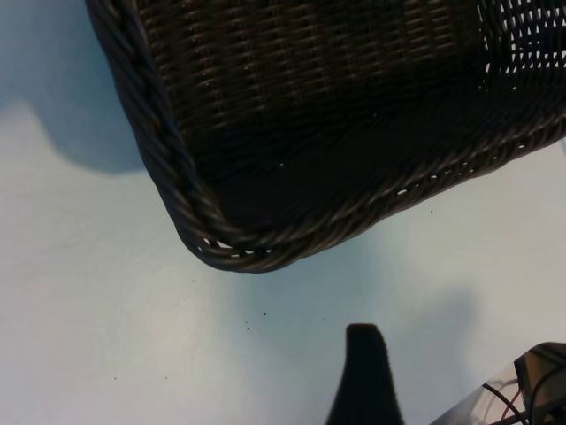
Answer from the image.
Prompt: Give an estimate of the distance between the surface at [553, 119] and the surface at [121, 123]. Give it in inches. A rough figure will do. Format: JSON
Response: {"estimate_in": 8}

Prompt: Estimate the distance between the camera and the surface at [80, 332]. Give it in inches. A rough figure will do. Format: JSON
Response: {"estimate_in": 8}

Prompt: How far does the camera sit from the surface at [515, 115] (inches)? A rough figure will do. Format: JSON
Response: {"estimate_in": 9}

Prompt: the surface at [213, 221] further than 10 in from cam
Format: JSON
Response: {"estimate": false}

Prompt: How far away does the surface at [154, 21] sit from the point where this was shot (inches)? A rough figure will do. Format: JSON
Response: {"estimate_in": 8}

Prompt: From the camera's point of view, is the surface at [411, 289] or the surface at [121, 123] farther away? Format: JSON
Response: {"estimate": "surface at [411, 289]"}

